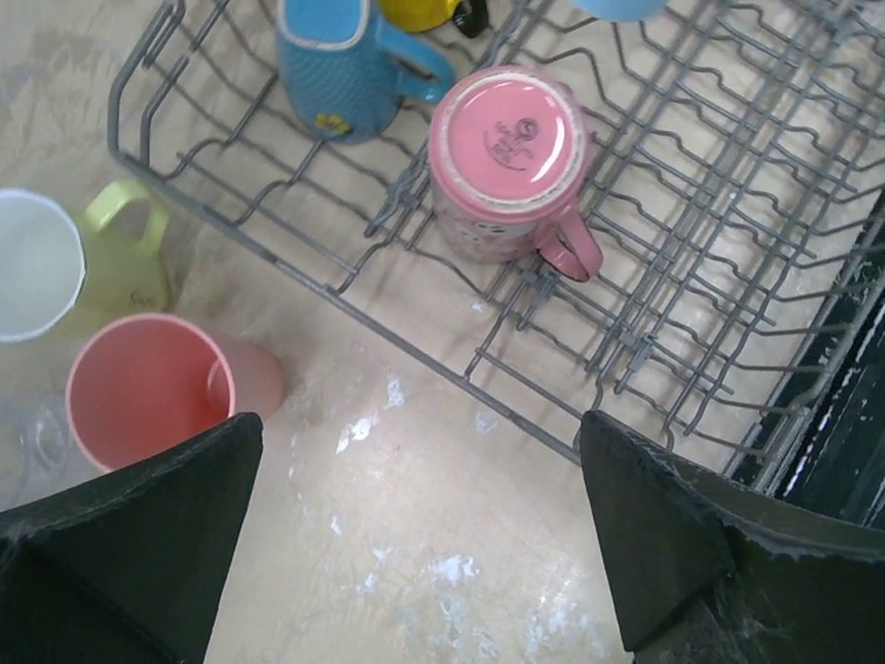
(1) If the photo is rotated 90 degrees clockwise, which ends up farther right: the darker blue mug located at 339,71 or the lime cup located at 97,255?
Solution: the darker blue mug
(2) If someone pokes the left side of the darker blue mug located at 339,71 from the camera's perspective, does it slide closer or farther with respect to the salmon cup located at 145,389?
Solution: farther
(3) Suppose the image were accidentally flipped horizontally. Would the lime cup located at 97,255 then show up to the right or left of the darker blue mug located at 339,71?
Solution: right
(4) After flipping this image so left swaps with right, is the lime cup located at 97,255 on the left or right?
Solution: right
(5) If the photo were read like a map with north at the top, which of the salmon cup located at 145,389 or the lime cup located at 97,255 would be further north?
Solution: the lime cup
